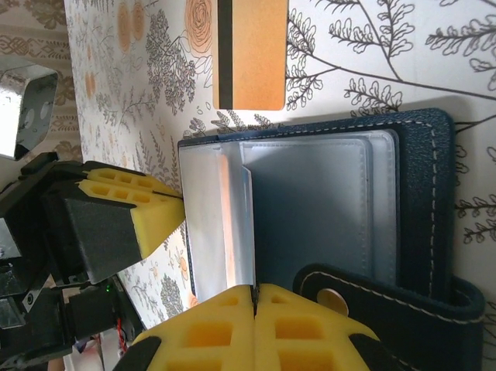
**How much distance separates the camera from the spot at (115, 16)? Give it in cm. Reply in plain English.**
Close to 28.0 centimeters.

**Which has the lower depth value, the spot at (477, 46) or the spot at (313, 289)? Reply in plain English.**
Going with the spot at (477, 46).

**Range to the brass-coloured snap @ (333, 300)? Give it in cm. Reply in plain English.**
Depth: 8.7 centimeters.

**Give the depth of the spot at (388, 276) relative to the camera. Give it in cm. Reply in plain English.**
Its depth is about 8.3 centimeters.

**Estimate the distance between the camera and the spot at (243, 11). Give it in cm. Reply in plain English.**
Estimated at 12.7 centimeters.

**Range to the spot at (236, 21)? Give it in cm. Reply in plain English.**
13.1 centimeters.

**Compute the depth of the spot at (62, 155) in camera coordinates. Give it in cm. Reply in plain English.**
Somewhere near 63.8 centimeters.

